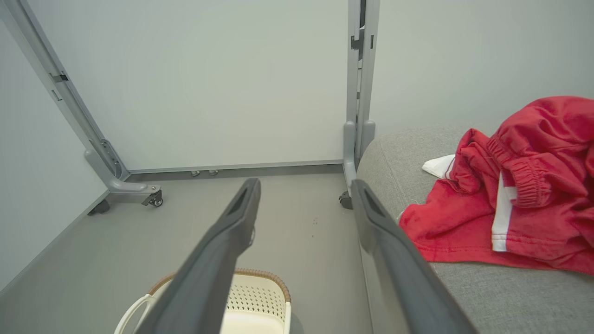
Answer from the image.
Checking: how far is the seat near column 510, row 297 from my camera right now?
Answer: I'd say 20.3 centimetres.
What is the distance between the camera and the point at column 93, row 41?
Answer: Maybe 69.0 centimetres.
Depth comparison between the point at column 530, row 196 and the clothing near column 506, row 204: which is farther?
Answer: I think the clothing near column 506, row 204.
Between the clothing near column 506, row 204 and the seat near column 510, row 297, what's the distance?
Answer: 8.9 centimetres or so.
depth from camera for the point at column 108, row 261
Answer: I'd estimate 70.7 centimetres.
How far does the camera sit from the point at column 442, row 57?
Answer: About 66.1 centimetres.
